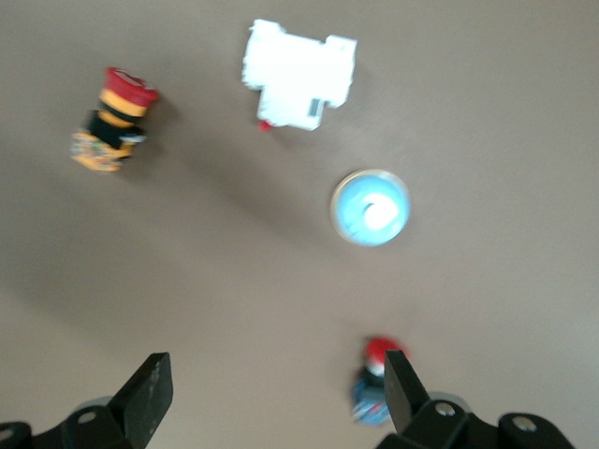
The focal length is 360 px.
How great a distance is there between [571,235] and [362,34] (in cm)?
25.8

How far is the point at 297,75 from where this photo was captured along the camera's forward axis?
10.33 inches

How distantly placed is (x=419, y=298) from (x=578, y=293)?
0.151 meters

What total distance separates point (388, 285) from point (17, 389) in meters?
0.394

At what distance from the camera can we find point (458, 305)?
34.5 cm

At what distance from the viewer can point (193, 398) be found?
0.373 meters

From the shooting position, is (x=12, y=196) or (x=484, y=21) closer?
(x=484, y=21)

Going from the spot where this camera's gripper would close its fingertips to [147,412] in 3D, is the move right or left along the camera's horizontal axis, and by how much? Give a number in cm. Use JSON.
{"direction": "left", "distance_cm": 4.3}

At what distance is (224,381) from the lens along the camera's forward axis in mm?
367

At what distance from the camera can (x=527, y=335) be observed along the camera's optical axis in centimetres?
35.2

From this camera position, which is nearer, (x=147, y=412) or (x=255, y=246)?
(x=147, y=412)

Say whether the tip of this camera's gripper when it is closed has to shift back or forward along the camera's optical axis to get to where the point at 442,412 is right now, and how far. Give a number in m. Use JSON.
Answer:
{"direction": "back", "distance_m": 0.062}

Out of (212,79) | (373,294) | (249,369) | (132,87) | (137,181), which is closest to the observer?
(132,87)

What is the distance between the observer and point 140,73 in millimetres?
294

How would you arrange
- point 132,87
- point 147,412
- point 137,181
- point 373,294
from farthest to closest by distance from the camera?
point 373,294
point 137,181
point 132,87
point 147,412

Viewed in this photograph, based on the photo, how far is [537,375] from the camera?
0.364 meters

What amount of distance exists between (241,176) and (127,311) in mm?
175

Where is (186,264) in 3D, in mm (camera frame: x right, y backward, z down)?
(-107, -336, 36)

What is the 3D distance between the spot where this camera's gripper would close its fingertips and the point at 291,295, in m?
0.179

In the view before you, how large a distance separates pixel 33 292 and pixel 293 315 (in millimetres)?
250

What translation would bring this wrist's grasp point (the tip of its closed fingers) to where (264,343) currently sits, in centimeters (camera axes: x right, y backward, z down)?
(-2.6, -19.2, 5.6)

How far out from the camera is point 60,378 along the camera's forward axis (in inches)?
14.49

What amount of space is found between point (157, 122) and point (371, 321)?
0.867ft

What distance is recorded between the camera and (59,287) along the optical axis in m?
0.343

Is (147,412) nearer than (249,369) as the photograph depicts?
Yes

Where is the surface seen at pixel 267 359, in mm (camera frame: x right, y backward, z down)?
(-34, -361, 134)

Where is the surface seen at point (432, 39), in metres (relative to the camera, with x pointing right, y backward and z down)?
(0.105, -0.287, -0.149)
